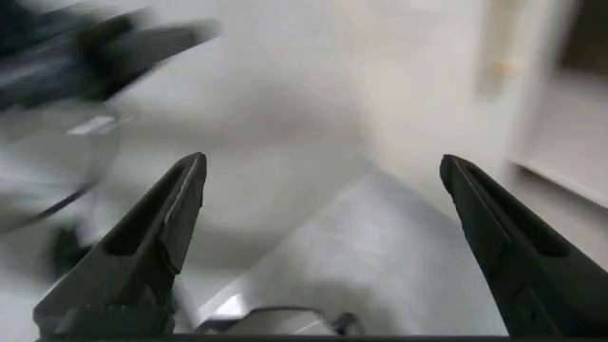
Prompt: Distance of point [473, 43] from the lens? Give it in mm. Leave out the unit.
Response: 399

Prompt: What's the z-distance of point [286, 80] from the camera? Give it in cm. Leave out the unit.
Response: 68.4

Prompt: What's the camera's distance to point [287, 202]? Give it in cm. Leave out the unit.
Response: 91.3

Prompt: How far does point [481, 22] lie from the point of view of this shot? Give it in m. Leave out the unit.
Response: 0.372

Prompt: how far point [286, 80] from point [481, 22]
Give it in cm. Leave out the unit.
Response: 40.0

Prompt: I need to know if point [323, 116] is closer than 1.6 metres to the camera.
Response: yes

